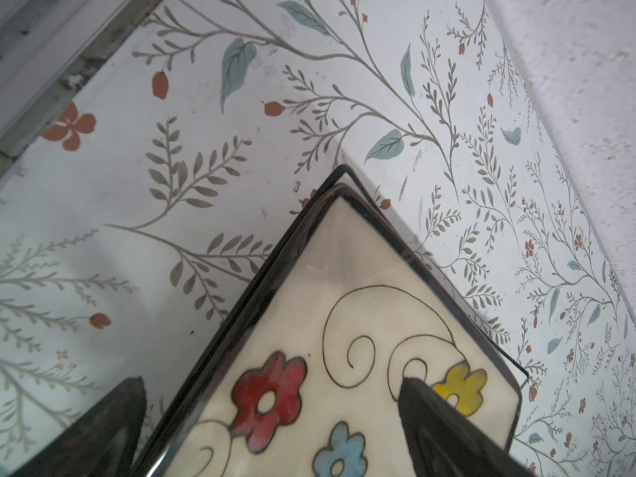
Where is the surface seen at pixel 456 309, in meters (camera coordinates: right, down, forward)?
(0.077, 0.039, 0.172)

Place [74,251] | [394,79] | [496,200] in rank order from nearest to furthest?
[74,251], [394,79], [496,200]

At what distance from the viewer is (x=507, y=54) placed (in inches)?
9.23

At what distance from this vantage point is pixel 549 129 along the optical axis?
316 millimetres

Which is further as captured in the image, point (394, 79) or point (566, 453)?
point (566, 453)

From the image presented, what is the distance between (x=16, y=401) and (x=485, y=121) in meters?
0.300

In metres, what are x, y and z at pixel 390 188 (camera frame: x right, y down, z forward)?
(0.042, -0.028, 0.175)

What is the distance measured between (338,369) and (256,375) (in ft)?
0.142

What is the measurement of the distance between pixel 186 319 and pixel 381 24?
181mm

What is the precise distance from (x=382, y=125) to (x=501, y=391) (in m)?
0.184

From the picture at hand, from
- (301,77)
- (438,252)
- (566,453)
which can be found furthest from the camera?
(566,453)

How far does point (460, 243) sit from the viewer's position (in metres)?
0.216

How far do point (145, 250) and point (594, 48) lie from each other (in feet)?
1.159

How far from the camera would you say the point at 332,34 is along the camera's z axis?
0.476ft

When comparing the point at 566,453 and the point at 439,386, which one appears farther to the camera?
the point at 566,453

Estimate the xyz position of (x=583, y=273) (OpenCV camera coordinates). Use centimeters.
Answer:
(26.6, 3.4, 33.2)

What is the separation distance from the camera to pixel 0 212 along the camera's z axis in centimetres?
7.5

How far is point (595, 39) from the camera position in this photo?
9.88 inches

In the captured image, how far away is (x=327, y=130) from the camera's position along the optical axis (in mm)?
146

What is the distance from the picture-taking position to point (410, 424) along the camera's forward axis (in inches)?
3.89

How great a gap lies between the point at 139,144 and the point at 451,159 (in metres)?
0.193

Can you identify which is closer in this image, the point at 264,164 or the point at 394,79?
the point at 264,164

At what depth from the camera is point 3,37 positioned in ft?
0.247
